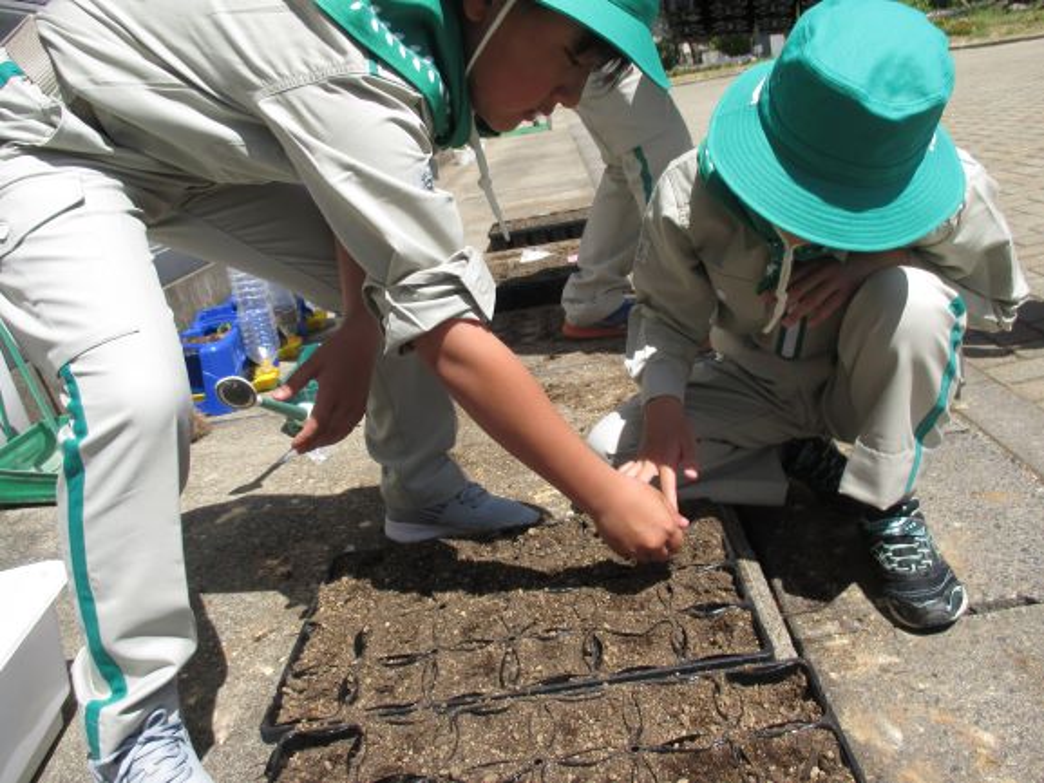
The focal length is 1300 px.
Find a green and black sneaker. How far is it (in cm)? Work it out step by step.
Location: (912, 568)
Edges: (883, 510), (939, 628)
Span in the image = sqrt((939 - 883)^2 + (628 - 510)^2) = 131 px
Real span ≈ 16.2 cm
Depth = focal length * real span / span in the image = 1300 * 16.2 / 131 = 160.8 cm
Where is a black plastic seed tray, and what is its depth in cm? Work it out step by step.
Location: (511, 622)
Edges: (294, 651), (746, 594)
Span in the image = sqrt((746 - 294)^2 + (651 - 594)^2) = 456 px
Real span ≈ 57.7 cm
Depth = focal length * real span / span in the image = 1300 * 57.7 / 456 = 164.5 cm
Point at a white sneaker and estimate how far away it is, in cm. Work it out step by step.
Location: (458, 518)
Edges: (384, 527), (534, 509)
Span in the image = sqrt((534 - 384)^2 + (527 - 509)^2) = 151 px
Real span ≈ 21.9 cm
Depth = focal length * real span / span in the image = 1300 * 21.9 / 151 = 188.5 cm
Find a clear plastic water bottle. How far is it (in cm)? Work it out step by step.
Location: (254, 317)
Edges: (243, 272), (268, 366)
Span in the image = sqrt((268 - 243)^2 + (366 - 272)^2) = 97 px
Real span ≈ 21.2 cm
Depth = focal length * real span / span in the image = 1300 * 21.2 / 97 = 284.1 cm
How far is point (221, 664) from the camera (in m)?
1.709
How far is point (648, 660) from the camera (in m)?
1.551
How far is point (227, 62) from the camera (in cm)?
144.7
